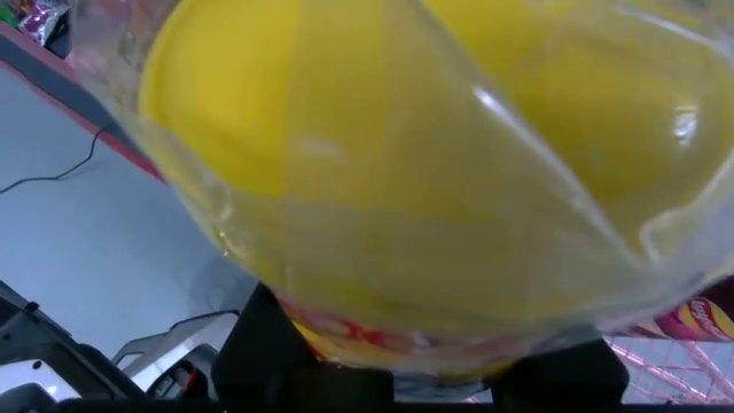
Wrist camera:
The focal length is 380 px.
### Give me the range from the camera to the point at (x=217, y=286). No need to be exact.
1.1 m

### Report the depth value at the point at (x=131, y=217). No need to be exact.
1.2 m

### Between the point at (x=693, y=320) and the point at (x=134, y=215), which is at greater depth?
The point at (x=134, y=215)

### Find the depth of the point at (x=93, y=131). No need to be exact.
1.3 m

### Range to the point at (x=116, y=166)? No need to be exact.
1.3 m

### Distance of the point at (x=61, y=280) from the lens? No need to be exact.
1.2 m

### how far the point at (x=134, y=215) from the point at (x=61, y=280)
No need to be exact.
0.3 m

